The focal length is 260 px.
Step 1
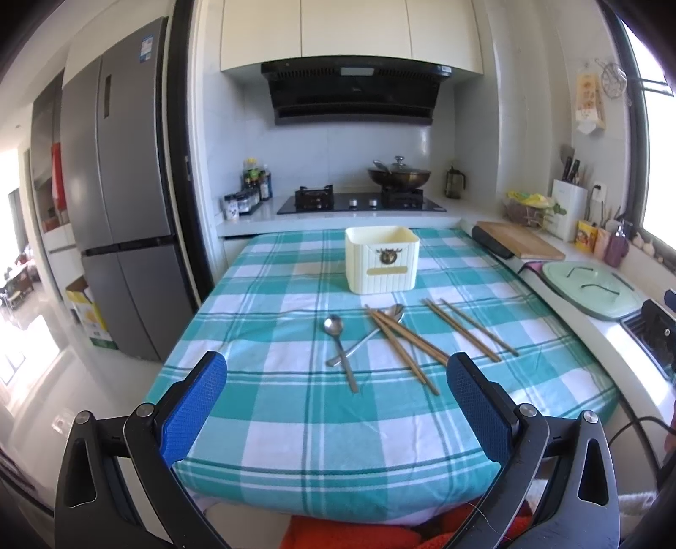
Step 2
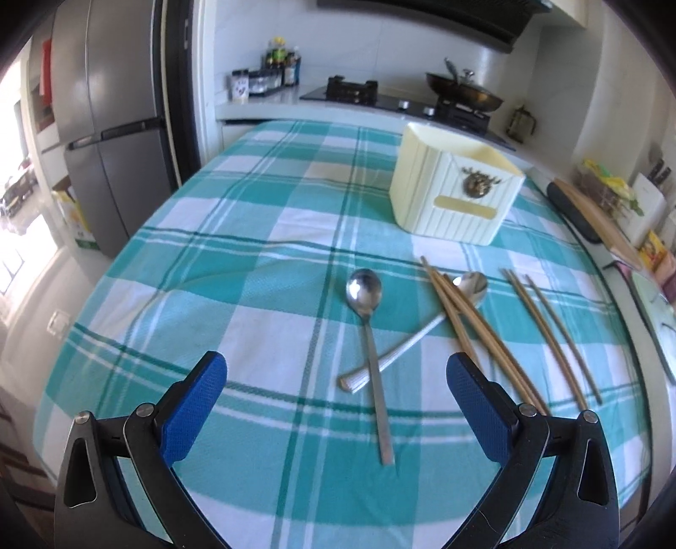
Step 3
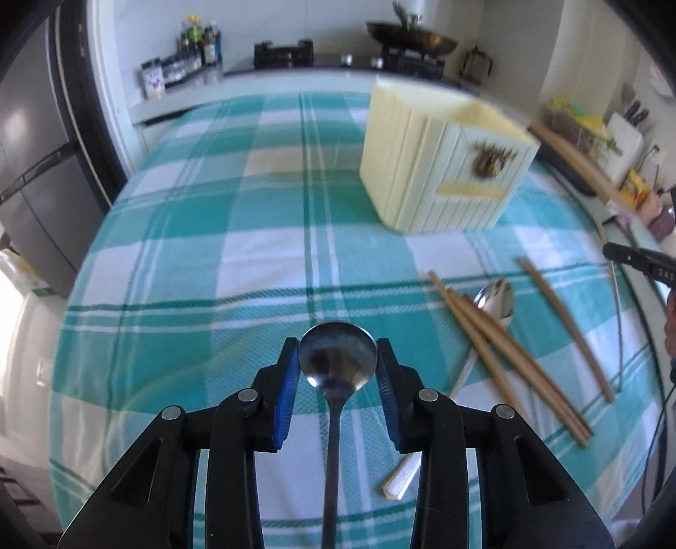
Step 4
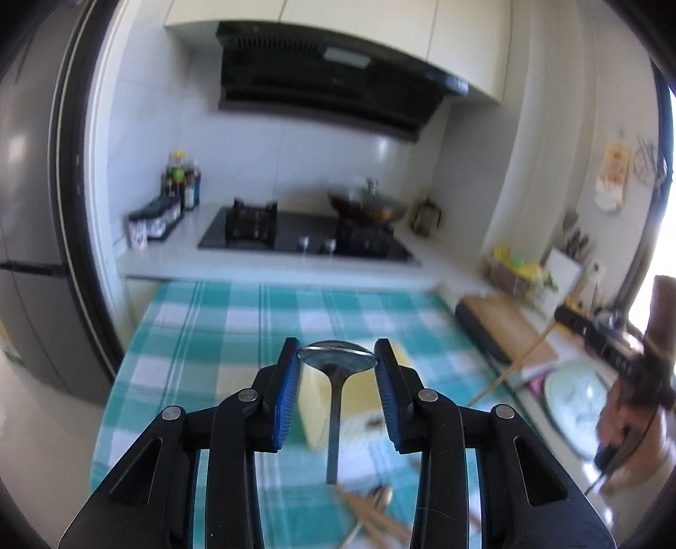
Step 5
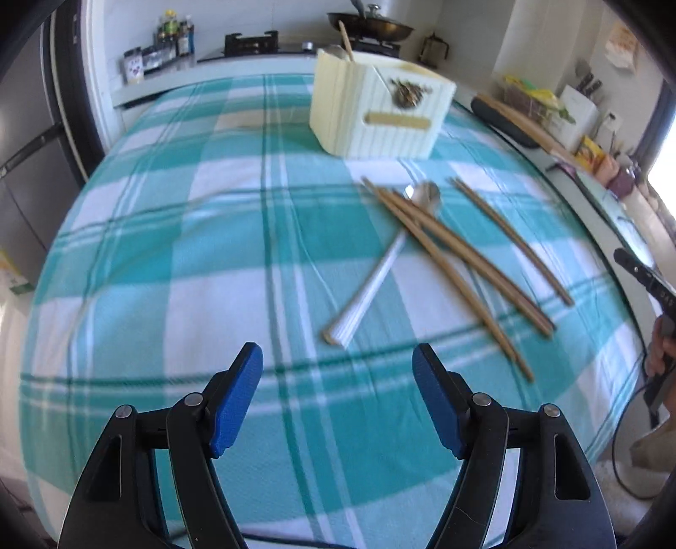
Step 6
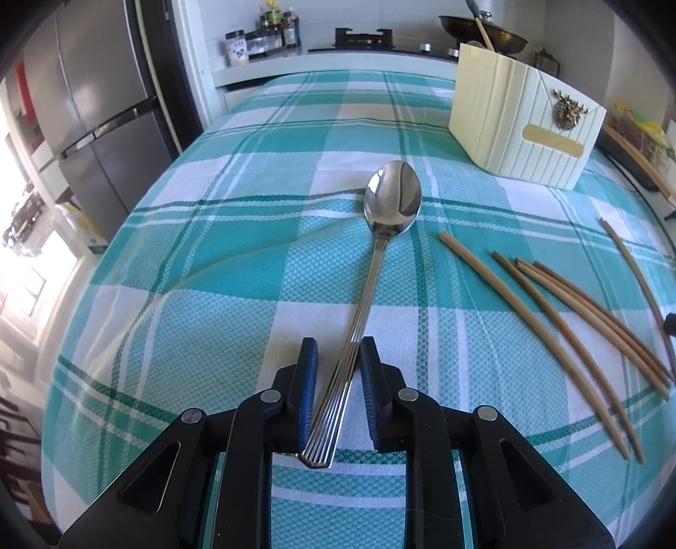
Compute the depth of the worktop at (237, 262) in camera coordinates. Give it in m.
About 0.162 m
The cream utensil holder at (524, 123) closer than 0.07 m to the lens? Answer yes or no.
No
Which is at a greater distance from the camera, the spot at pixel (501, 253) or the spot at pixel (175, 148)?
The spot at pixel (175, 148)
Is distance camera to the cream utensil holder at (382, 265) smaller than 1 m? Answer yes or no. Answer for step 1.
Yes
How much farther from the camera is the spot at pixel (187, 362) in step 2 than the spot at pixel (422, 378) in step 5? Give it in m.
0.095 m
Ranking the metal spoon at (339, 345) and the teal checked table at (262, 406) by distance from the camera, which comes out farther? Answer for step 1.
The metal spoon
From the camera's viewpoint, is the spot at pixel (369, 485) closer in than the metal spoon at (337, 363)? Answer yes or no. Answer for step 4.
No
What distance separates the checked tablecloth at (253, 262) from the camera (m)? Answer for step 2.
About 0.279 m
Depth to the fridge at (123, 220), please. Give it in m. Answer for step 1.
About 0.906 m
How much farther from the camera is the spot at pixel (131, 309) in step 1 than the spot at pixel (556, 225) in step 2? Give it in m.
0.675 m
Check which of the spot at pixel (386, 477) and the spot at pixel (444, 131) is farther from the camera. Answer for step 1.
The spot at pixel (444, 131)
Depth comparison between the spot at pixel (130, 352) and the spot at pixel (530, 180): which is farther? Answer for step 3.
The spot at pixel (530, 180)
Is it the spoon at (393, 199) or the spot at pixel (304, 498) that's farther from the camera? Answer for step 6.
The spoon at (393, 199)
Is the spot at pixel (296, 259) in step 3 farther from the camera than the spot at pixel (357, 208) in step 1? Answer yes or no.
No
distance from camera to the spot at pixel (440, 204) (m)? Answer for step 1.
About 1.233 m
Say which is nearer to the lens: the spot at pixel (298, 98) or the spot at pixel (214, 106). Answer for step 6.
The spot at pixel (298, 98)
